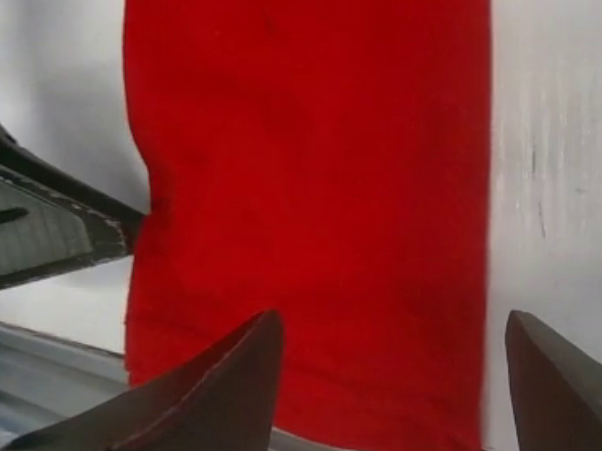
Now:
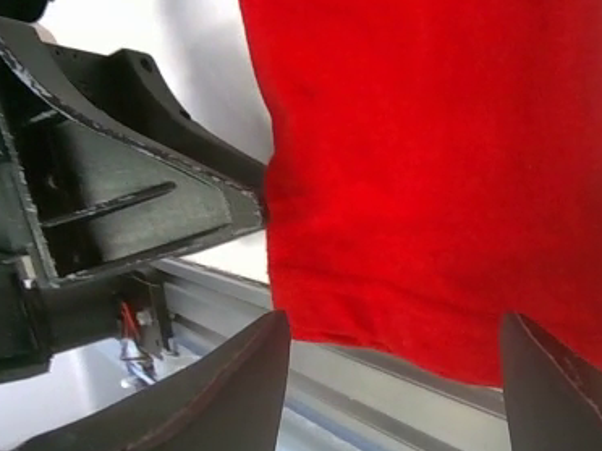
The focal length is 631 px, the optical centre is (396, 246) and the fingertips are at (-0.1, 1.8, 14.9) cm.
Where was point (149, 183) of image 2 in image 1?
out of view
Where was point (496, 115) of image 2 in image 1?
[391, 208]
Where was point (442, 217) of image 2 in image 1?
[328, 293]
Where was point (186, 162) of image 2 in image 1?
[41, 188]
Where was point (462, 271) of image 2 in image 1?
[338, 342]
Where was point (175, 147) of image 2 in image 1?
[24, 173]
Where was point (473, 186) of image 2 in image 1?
[356, 269]
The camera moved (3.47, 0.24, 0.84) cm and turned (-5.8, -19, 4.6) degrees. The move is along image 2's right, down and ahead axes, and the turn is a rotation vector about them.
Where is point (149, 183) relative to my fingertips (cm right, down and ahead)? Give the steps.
In image 1: out of view, so can't triangulate
Depth by eye ≈ 23.7 cm
Right of the camera = (x - centre x) · depth / focal length = (149 - 396) · 23.7 / 631 = -9.3 cm
Down from the camera = (y - centre y) · depth / focal length = (183 - 246) · 23.7 / 631 = -2.4 cm
Offset = (right, down, depth) - fingertips = (-9.3, -2.4, 23.7) - (-0.1, 1.8, 14.9) = (-9.2, -4.2, 8.8) cm
If I closed now, would that point be between the fingertips? no
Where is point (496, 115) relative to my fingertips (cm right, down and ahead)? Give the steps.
In image 1: (391, 208)
Lens distortion: small
Without the rotation = (391, 208) rotated by (5.8, 19, -4.6) degrees = (603, 131)
Shift in x = 603 - 496 = 107 px
Pixels from centre = 603 - 396 = 207 px
Depth = (focal length · move right - pixels from centre · move ahead) / shift = (631 · 3.47 - 207 · 0.84) / 107 = (2189.57 - 173.88) / 107 = 2015.69 / 107 = 18.8 cm
Right of the camera = (x - centre x) · depth / focal length = (496 - 396) · 18.8 / 631 = 3.0 cm
Down from the camera = (y - centre y) · depth / focal length = (115 - 246) · 18.8 / 631 = -3.9 cm
Offset = (right, down, depth) - fingertips = (3.0, -3.9, 18.8) - (-0.1, 1.8, 14.9) = (3.1, -5.7, 3.9) cm
If I closed now, would that point be between the fingertips? no
